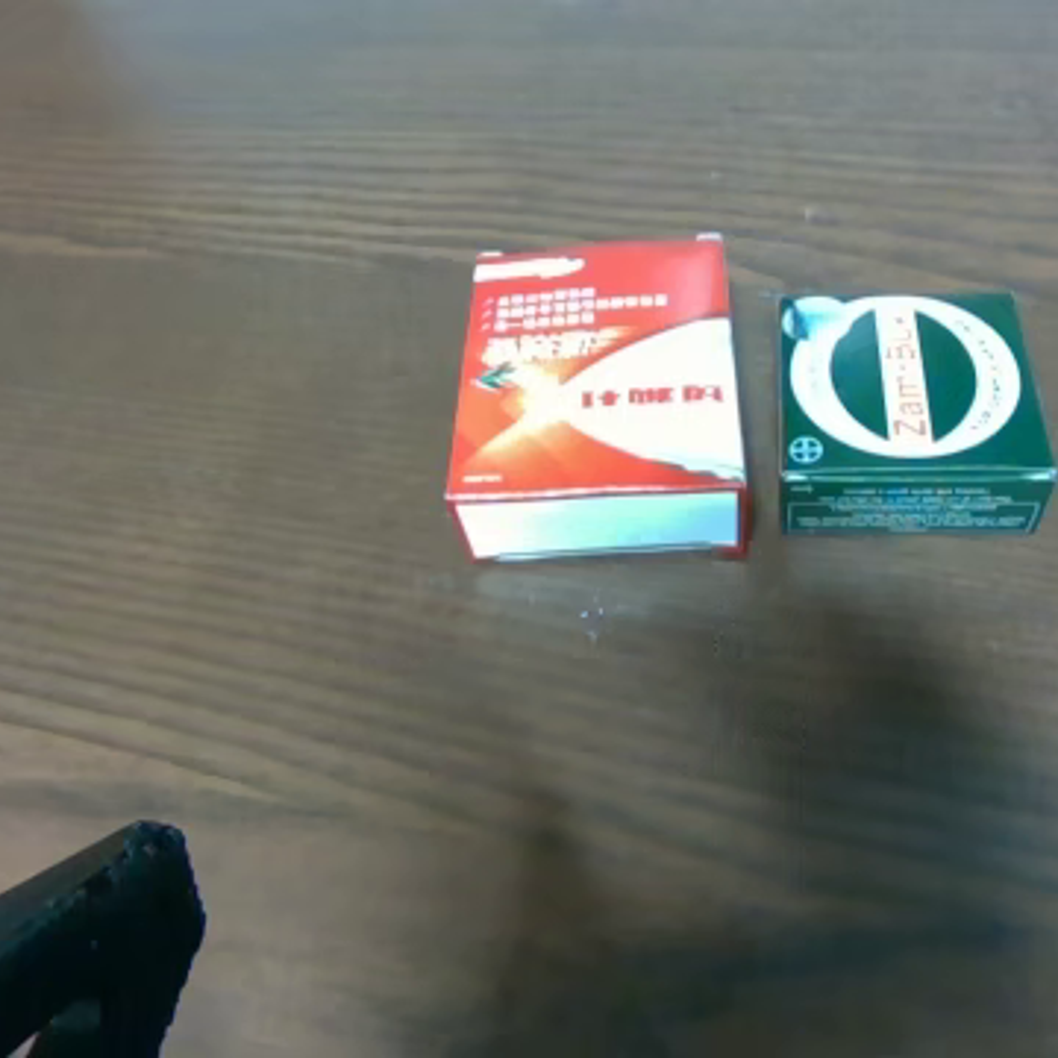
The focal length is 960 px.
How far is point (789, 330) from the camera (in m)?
0.250
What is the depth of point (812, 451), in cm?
22.8
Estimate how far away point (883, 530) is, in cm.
23.9
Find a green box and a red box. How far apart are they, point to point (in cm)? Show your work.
Green box: pixel (915, 430), depth ≈ 22.7 cm
Red box: pixel (601, 468), depth ≈ 22.6 cm
Offset across the image ≈ 7.5 cm
Depth offset = 22.7 - 22.6 = 0.1 cm
Distance = sqrt(offset across the image^2 + depth offset^2) = sqrt(7.5^2 + 0.1^2) = 7.5 cm
